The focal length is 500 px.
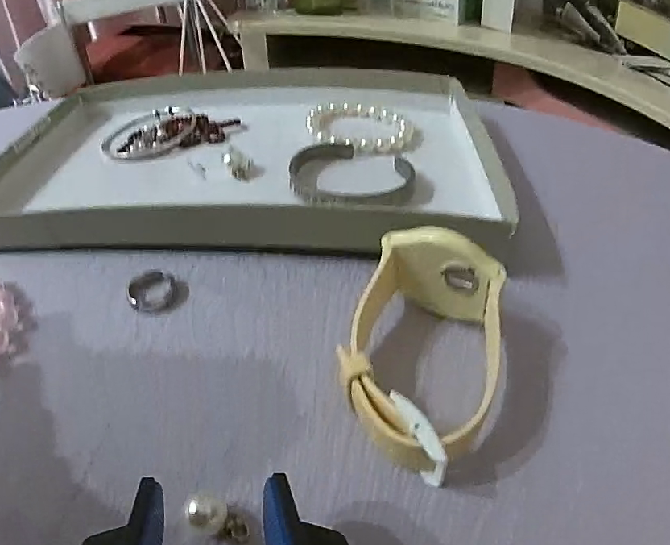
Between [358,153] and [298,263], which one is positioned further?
[358,153]

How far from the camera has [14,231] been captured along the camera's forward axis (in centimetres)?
21.9

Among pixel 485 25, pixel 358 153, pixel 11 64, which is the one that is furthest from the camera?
pixel 11 64

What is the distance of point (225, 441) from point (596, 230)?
227mm

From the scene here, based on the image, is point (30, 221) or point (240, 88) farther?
point (240, 88)

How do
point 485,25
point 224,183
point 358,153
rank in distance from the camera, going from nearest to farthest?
point 224,183
point 358,153
point 485,25

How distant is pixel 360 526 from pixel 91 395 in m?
0.107

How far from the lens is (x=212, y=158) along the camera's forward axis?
0.297 metres

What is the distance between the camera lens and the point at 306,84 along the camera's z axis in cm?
35.6

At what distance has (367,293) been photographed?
169mm

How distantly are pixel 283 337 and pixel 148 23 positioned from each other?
866mm

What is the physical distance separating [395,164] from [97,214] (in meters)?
0.162

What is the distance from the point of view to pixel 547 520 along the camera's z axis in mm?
133

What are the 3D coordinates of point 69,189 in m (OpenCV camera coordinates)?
(-0.161, -0.058, 0.278)

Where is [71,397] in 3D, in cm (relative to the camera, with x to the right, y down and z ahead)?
(-9.7, 4.5, 16.0)

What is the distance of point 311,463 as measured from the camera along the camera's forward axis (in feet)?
0.479

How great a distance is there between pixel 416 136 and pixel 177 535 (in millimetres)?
276

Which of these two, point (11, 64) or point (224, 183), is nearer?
point (224, 183)

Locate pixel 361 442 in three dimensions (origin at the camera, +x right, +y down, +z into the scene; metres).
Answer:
(0.010, 0.053, 0.153)

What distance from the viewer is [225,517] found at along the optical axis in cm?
12.6

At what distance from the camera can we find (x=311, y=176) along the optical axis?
275 mm

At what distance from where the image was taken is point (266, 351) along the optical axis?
180 millimetres

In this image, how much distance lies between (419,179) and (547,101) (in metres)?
0.485
